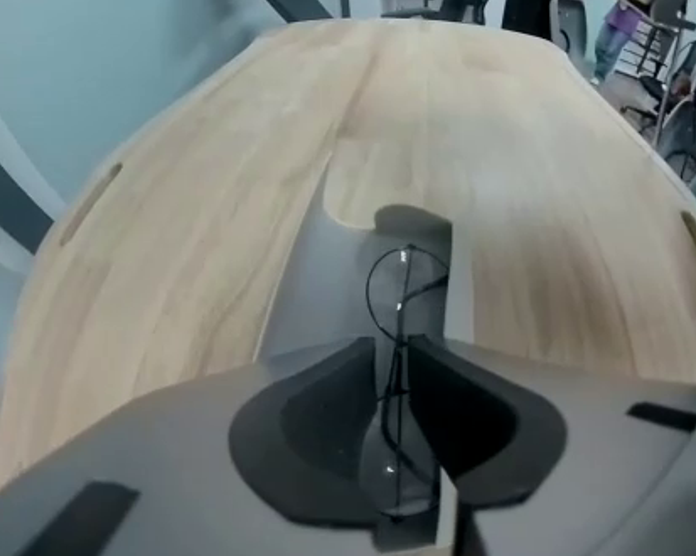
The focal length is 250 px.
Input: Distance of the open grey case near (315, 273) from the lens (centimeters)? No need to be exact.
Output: Estimated at 16 cm.
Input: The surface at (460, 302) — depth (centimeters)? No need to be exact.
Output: 13 cm, roughly.
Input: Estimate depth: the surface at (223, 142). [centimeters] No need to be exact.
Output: Maybe 23 cm.
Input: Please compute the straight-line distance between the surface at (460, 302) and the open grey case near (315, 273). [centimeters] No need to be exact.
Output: Straight line: 9 cm.
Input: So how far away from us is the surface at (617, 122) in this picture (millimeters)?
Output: I'd say 182 mm.
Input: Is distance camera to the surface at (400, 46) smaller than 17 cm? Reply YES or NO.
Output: NO
